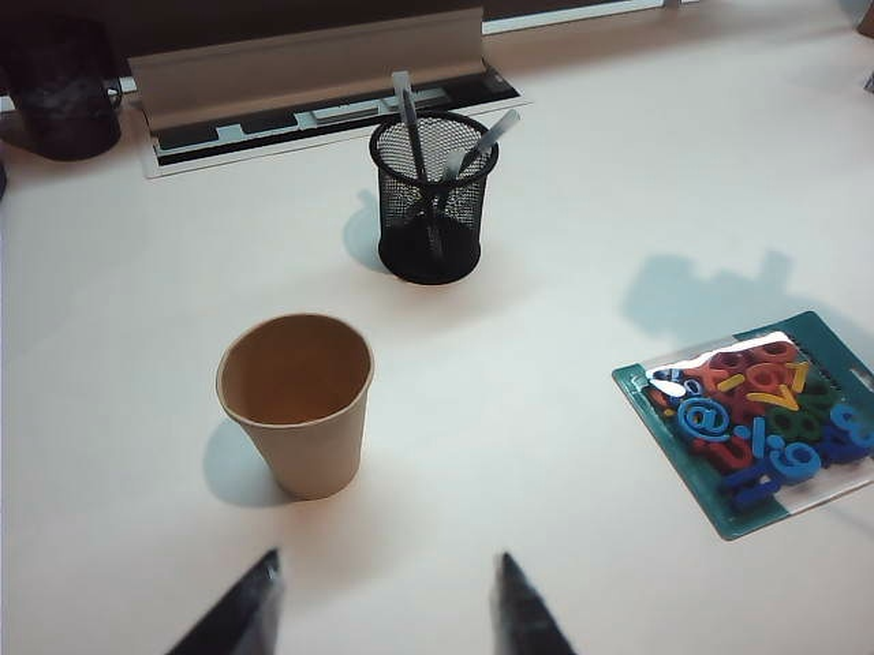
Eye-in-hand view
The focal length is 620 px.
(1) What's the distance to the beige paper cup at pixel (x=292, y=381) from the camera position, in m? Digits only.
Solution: 0.361
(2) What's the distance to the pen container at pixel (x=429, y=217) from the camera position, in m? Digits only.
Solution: 0.432
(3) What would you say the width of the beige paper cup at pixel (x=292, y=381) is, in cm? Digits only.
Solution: 7.2
